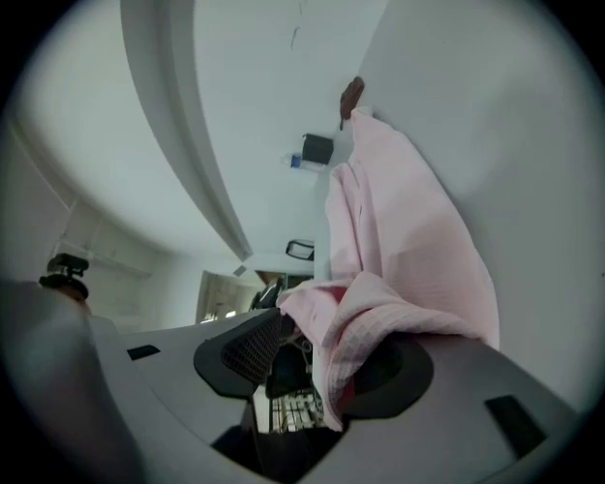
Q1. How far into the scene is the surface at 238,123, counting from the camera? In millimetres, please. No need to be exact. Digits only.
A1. 475

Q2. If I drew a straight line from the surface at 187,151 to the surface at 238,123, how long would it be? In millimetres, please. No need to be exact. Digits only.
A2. 323

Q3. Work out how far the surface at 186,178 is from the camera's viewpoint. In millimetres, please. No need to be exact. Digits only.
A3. 609

